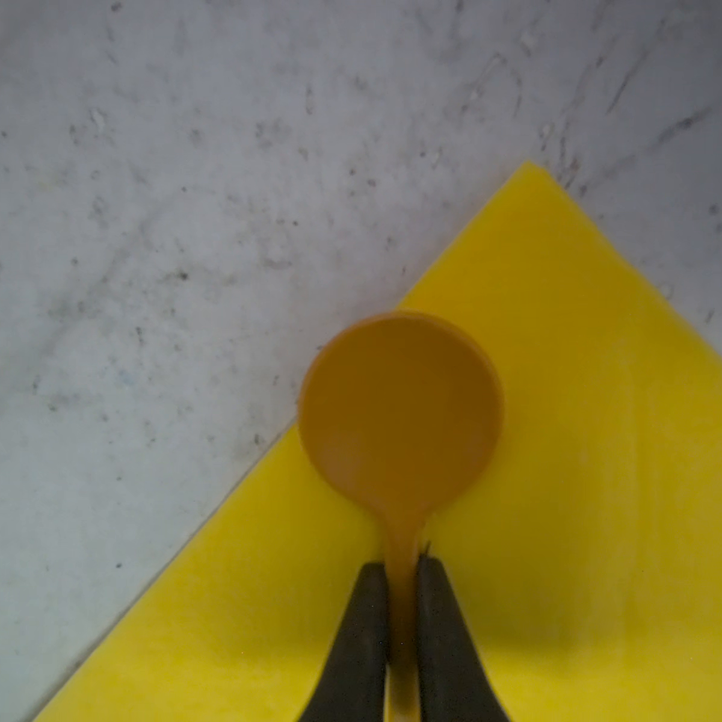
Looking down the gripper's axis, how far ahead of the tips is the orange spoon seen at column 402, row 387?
0.8cm in the pointing direction.

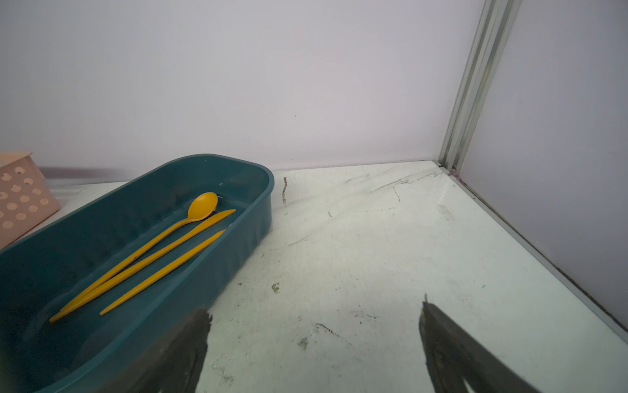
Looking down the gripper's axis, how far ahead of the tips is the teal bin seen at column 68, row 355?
4.3cm in the pointing direction.

